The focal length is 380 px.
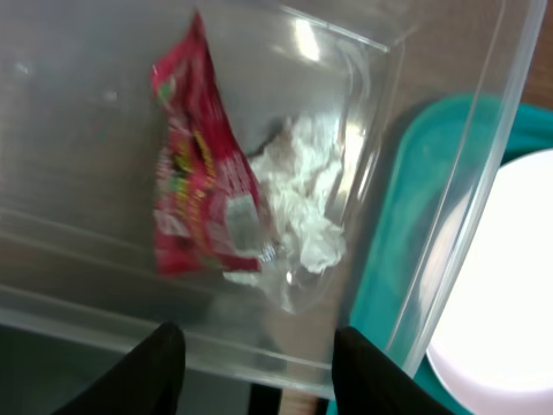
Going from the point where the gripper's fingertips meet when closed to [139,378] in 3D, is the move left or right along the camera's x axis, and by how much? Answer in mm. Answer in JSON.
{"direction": "left", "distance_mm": 19}

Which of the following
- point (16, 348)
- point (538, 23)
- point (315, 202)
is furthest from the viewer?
point (538, 23)

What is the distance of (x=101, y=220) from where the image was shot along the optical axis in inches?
8.66

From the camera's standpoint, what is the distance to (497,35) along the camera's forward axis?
24.6 centimetres

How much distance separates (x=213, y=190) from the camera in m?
0.172

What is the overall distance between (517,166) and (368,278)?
0.114m

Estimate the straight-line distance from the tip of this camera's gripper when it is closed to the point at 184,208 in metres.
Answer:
0.093

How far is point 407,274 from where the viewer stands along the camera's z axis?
0.252 m

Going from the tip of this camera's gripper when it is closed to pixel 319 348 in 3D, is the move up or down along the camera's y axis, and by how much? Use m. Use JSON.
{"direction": "down", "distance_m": 0.061}

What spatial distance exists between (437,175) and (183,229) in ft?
0.552

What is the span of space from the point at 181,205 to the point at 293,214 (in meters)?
0.059

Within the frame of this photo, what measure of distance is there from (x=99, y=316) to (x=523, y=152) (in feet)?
0.959

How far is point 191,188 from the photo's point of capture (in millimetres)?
171

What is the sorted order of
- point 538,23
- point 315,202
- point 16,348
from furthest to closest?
point 538,23 → point 16,348 → point 315,202

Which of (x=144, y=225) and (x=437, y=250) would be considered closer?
(x=144, y=225)

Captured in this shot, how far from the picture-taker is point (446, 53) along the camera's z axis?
0.242 meters

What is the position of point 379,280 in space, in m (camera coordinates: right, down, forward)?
(0.068, 0.048, 0.250)

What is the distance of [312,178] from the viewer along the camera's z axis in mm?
196

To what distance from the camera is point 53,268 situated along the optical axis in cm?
21.9

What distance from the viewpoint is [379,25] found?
0.765 feet

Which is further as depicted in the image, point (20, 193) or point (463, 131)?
point (463, 131)

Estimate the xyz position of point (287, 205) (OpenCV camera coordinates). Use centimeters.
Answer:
(0.6, -0.1, 19.8)

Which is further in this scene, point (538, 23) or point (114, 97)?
point (538, 23)

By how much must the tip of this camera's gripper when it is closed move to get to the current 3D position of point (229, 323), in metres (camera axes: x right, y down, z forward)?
(-0.025, 0.040, 0.144)

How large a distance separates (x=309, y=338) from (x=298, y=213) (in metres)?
0.099

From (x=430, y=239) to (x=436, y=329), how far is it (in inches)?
2.36

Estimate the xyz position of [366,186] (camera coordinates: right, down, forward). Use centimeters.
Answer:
(5.6, -1.3, 23.8)
